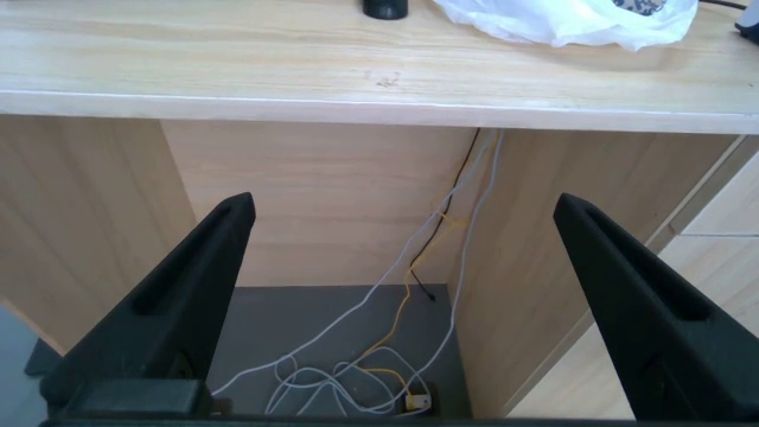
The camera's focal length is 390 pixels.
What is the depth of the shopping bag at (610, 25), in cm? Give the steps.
Real size: about 20.9 cm
Opposite edges: (471, 25), (690, 25)
Size in pixels = 690 - 471 = 219 px
Depth = focal length * real size / size in pixels = 390 * 20.9 / 219 = 37.2 cm
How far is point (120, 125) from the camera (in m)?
0.66
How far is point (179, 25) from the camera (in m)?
0.36
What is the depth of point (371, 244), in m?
1.11
